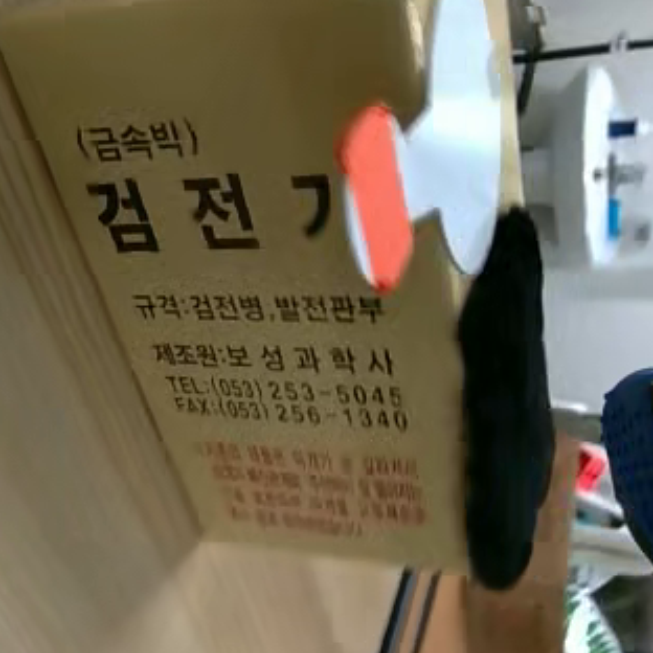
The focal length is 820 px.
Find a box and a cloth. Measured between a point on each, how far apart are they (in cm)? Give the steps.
Box: at (271, 314), depth ≈ 21.2 cm
Cloth: at (501, 394), depth ≈ 21.0 cm
Gap in the image plane ≈ 6.3 cm
Depth gap = 21.2 - 21.0 = 0.2 cm
Straight-line distance = √(gap in the image plane² + depth gap²) = √(6.3² + 0.2²) = 6.3 cm
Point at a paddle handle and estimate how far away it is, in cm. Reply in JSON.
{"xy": [377, 216], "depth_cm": 13.9}
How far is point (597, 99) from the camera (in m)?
2.233
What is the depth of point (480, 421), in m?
0.208
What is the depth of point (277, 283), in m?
0.204
